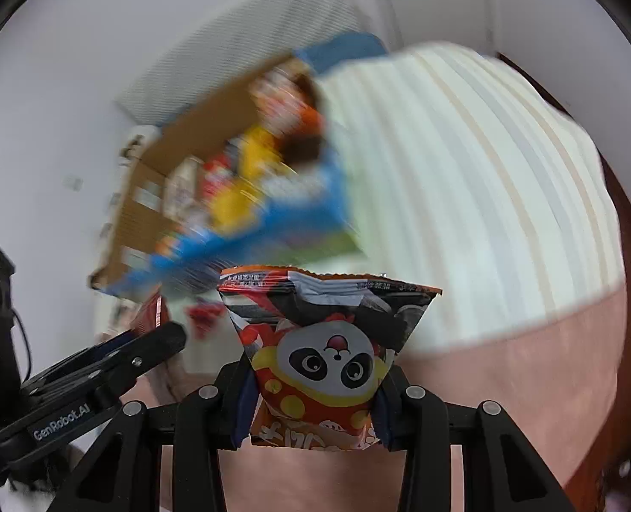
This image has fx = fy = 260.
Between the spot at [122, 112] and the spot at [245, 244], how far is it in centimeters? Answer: 173.1 cm
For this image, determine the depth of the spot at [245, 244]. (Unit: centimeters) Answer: 20.7 cm
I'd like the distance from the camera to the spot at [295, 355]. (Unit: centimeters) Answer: 8.3 cm
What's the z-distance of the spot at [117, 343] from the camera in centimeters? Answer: 11.9 cm
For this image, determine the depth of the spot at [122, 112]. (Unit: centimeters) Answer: 113.7 cm
